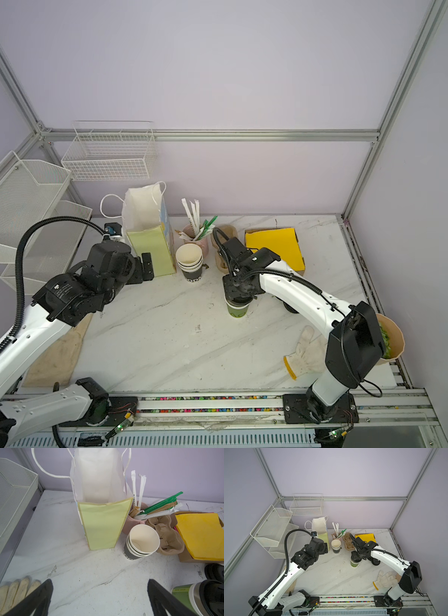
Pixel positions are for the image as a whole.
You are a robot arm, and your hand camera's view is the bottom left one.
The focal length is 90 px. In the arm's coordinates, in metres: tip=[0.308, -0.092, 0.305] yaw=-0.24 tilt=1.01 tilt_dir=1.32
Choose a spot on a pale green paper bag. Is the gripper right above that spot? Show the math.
Pale green paper bag: pixel (100, 524)
Spot straight below the gripper: (98, 591)
Error right in the image ≈ 0.003 m
Error up in the image ≈ 0.132 m
Image right, in the arm's axes = (cos(yaw), sin(yaw)) = (cos(-0.24), sin(-0.24)) = (0.971, -0.238)
Image up, in the arm's axes = (-sin(yaw), cos(yaw)) = (0.238, 0.971)
Move = error right × image right + error up × image up = 0.003 × (0.971, -0.238) + 0.132 × (0.238, 0.971) = (0.034, 0.127) m
New position = tip + move = (0.308, -0.092) + (0.034, 0.127) = (0.342, 0.035) m
Length of the move = √(0.034² + 0.127²) = 0.131 m
Lined up (within 0.02 m)? 0.131 ≥ 0.02, so no
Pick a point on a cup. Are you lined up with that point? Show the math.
Cup: pixel (182, 595)
Spot straight below the gripper: (98, 591)
Error right in the image ≈ 0.252 m
Error up in the image ≈ -0.013 m
Image right, in the arm's axes = (cos(yaw), sin(yaw)) = (cos(-0.24), sin(-0.24)) = (0.971, -0.238)
Image up, in the arm's axes = (-sin(yaw), cos(yaw)) = (0.238, 0.971)
Move = error right × image right + error up × image up = 0.252 × (0.971, -0.238) + (-0.013) × (0.238, 0.971) = (0.242, -0.073) m
New position = tip + move = (0.308, -0.092) + (0.242, -0.073) = (0.550, -0.165) m
Length of the move = √(0.242² + (-0.073)²) = 0.253 m
Lined up (within 0.02 m)? 0.253 ≥ 0.02, so no
